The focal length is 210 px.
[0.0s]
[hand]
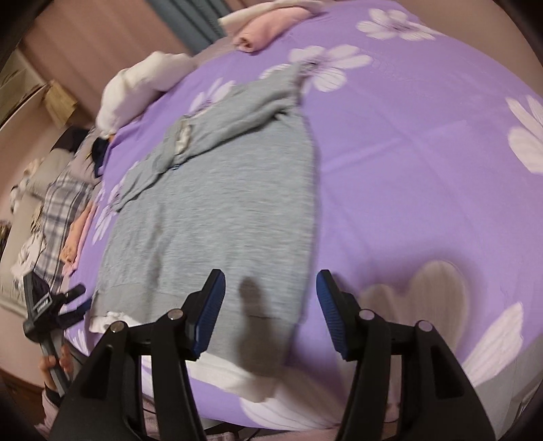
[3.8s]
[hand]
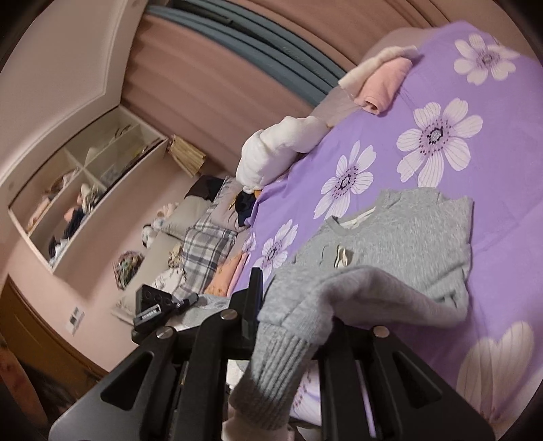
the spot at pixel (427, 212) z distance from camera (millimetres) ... 244
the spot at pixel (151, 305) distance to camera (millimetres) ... 337
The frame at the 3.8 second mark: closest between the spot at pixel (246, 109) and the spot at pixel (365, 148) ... spot at pixel (365, 148)
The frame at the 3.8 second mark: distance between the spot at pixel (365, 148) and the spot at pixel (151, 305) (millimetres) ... 651
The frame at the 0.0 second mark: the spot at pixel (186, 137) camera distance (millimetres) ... 324
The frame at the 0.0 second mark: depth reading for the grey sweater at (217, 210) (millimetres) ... 205
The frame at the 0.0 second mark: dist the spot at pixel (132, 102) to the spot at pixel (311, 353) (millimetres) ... 827
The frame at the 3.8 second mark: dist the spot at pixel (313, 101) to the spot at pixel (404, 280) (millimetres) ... 1407
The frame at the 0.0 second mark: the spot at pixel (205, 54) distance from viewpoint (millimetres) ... 762
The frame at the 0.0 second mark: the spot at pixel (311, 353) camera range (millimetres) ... 108
